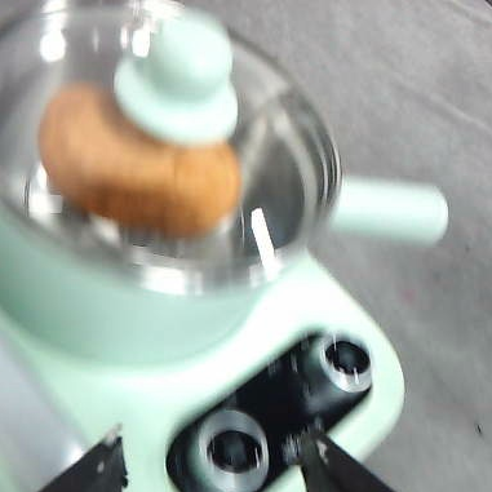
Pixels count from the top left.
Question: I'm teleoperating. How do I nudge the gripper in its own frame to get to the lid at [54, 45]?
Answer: left 6.8 cm, up 8.9 cm, forward 16.0 cm

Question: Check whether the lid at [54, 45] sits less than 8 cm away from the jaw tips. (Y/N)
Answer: N

